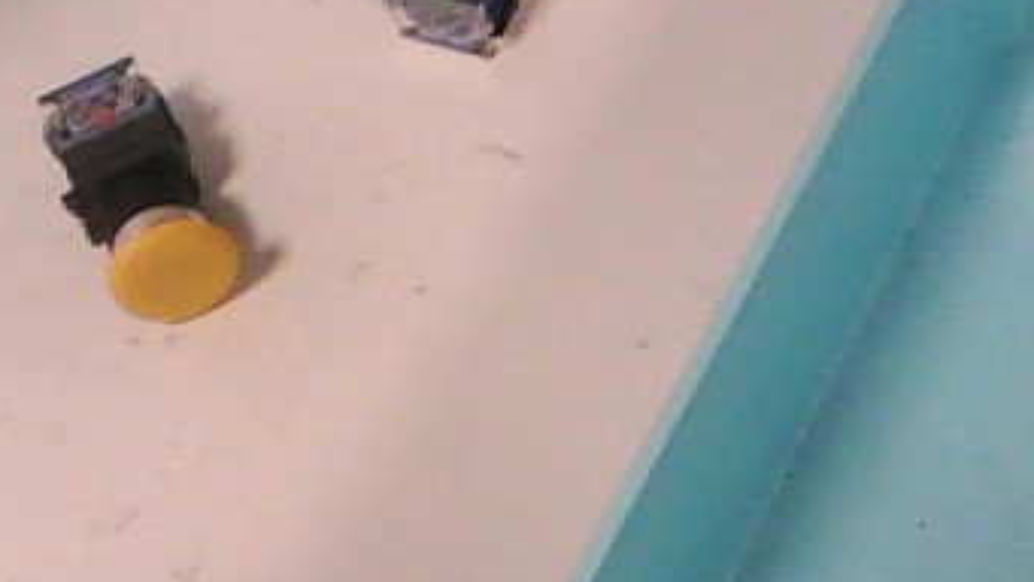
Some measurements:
<question>Cropping away the half of the image without the yellow button at pixel (x=174, y=268), which half would be kept, left or right?
(a) right
(b) left</question>
<answer>(b) left</answer>
<question>For someone facing the lens head-on, which arm, left or right, would have to reach across their body to touch the yellow button at pixel (x=174, y=268)?
(a) left
(b) right</question>
<answer>(a) left</answer>
